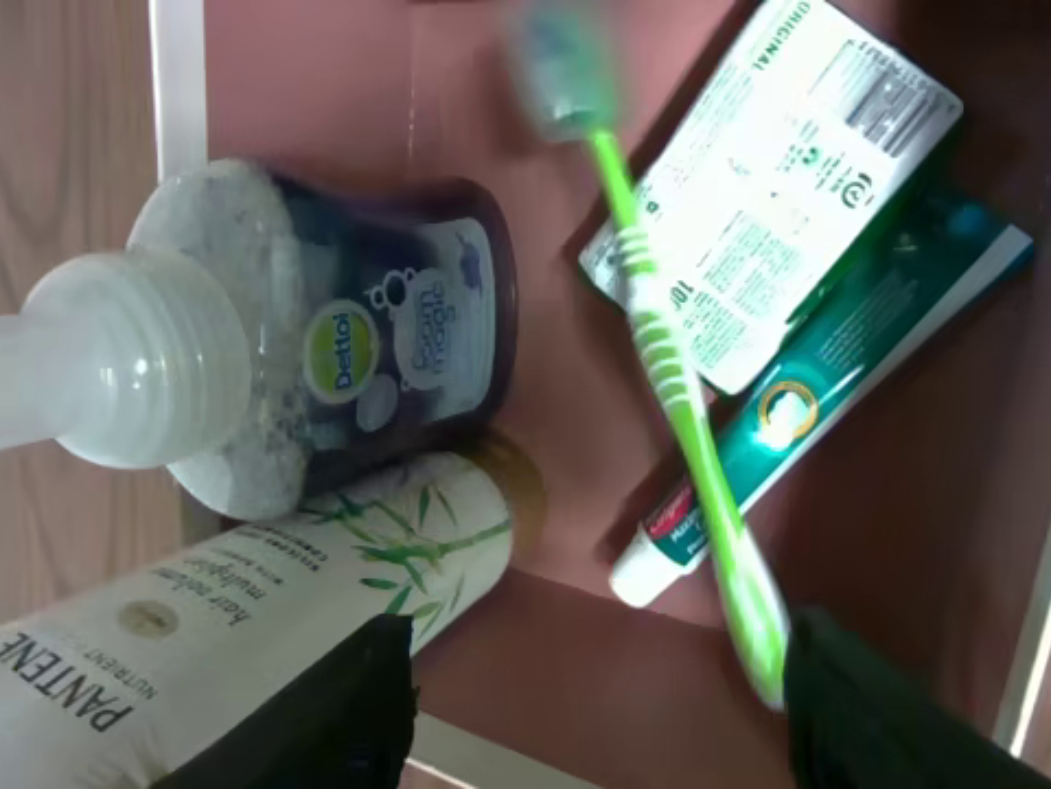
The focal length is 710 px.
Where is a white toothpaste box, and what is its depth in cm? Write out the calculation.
Location: (819, 119)
Endpoints: (683, 123), (844, 248)
Size in the image = √((844 - 683)² + (248 - 123)²) = 204 px
Actual size ≈ 4.9 cm
Distance from the camera = focal length × actual size / size in the image = 710 × 4.9 / 204 = 17.1 cm
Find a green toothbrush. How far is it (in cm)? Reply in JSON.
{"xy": [566, 79], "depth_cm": 20.2}
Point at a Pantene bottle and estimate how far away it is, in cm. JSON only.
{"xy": [88, 693], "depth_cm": 12.1}
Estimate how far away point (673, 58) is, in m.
0.20
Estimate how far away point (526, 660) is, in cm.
20.5
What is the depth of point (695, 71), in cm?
19.5
